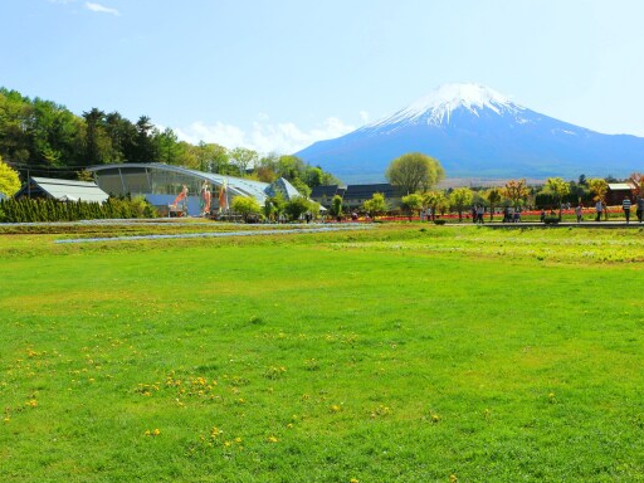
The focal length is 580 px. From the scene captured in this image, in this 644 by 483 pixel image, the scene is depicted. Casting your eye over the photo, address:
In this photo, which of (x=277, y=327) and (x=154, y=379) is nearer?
(x=154, y=379)

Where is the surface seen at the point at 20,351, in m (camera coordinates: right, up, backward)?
(-4.94, -1.81, -9.74)

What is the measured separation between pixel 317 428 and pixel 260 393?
4.41 ft

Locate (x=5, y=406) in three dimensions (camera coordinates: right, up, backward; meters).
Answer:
(-3.83, -2.00, -7.20)

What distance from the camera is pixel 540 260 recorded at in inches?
830

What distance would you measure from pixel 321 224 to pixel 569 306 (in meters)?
44.2

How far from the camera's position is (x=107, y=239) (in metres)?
34.2

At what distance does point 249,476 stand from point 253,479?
7 centimetres

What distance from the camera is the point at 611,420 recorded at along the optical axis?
585 cm

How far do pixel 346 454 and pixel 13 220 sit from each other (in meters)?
55.5

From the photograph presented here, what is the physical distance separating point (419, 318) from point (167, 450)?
242 inches

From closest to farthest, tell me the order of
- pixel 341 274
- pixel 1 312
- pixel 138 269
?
pixel 1 312 → pixel 341 274 → pixel 138 269

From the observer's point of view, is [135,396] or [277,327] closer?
[135,396]

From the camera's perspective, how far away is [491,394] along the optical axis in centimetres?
674

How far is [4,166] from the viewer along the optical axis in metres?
74.5

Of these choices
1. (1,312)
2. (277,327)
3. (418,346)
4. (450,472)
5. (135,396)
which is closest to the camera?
(450,472)

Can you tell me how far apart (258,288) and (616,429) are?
11.3 metres

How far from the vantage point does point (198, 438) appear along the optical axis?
606 centimetres

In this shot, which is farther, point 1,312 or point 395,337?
point 1,312

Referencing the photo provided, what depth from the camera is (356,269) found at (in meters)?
19.7

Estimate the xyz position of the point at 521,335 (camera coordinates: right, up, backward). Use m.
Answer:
(3.21, -1.51, -9.30)

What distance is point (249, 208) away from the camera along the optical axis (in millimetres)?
74342

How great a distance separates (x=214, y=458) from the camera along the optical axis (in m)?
5.62
